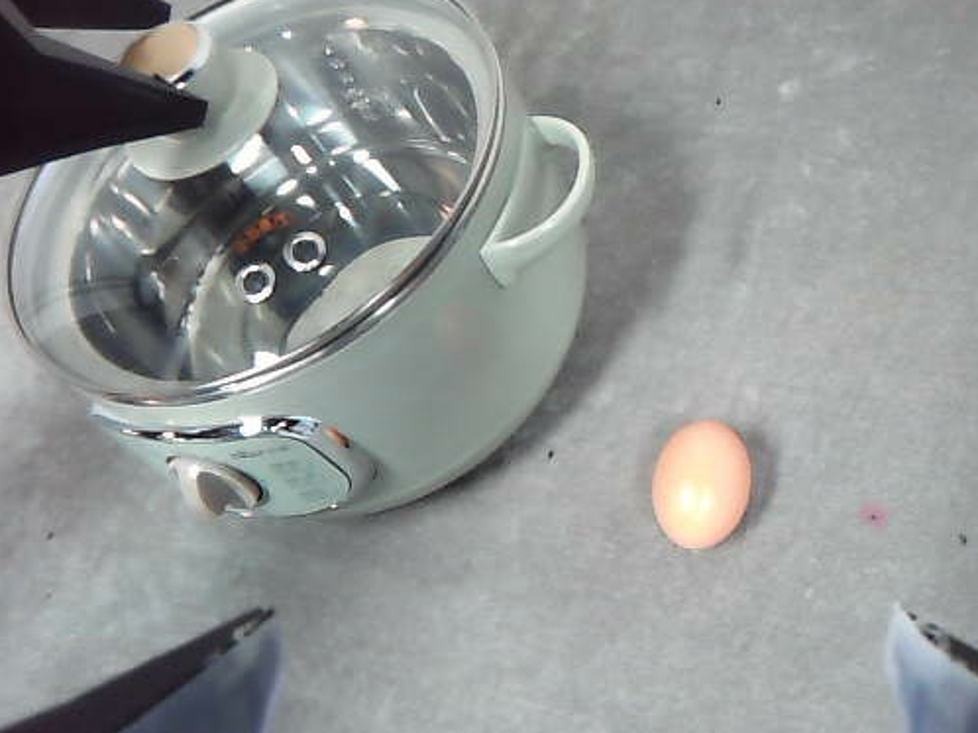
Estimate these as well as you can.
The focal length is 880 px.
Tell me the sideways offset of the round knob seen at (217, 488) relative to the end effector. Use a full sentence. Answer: The arm's lateral step to align the jaws with the round knob seen at (217, 488) is 164 millimetres to the left.
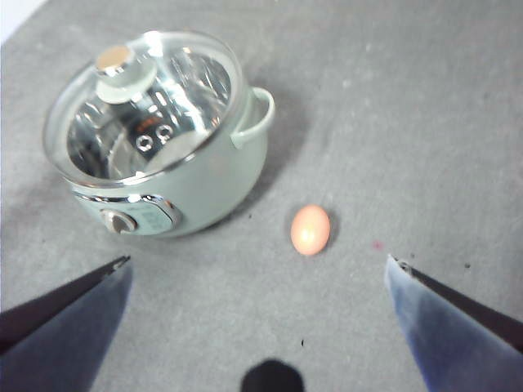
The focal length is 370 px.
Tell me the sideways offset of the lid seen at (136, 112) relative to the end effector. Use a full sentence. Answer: The arm's lateral step to align the jaws with the lid seen at (136, 112) is 173 millimetres to the left.
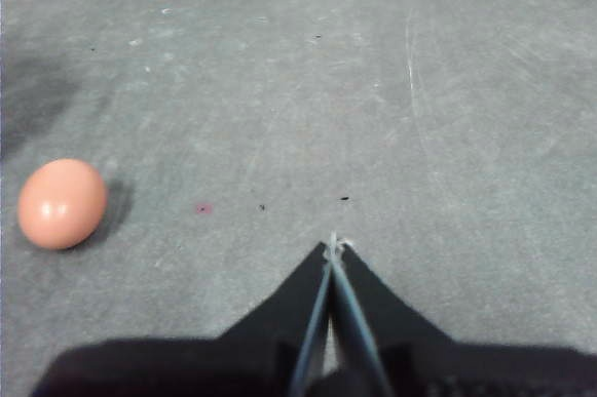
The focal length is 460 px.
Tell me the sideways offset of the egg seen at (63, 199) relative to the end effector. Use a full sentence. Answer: The arm's lateral step to align the jaws with the egg seen at (63, 199) is 147 millimetres to the left.
